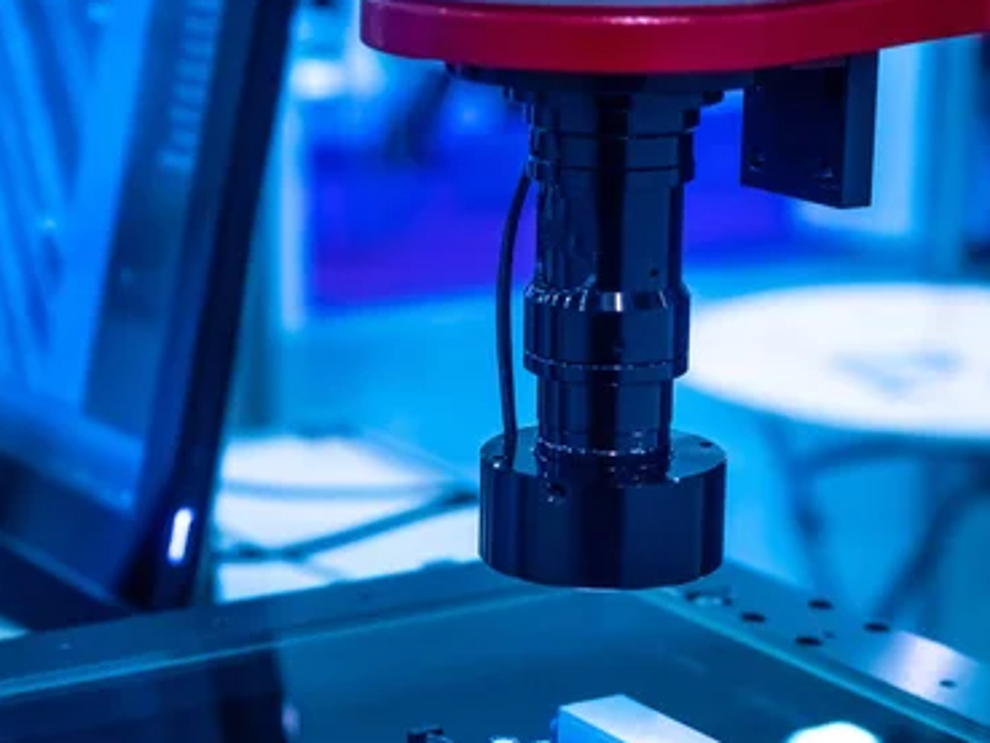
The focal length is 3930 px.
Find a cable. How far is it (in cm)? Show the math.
Location: (508, 317)
Edges: (505, 454), (527, 167)
Size in pixels = √((527 − 505)² + (454 − 167)²) = 288 px
Real size ≈ 7.9 cm
Depth = focal length × real size ÷ size in pixels = 3930 × 7.9 ÷ 288 = 107.8 cm
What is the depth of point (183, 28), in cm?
137.6
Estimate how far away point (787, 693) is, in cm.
123.5
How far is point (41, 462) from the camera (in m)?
1.464
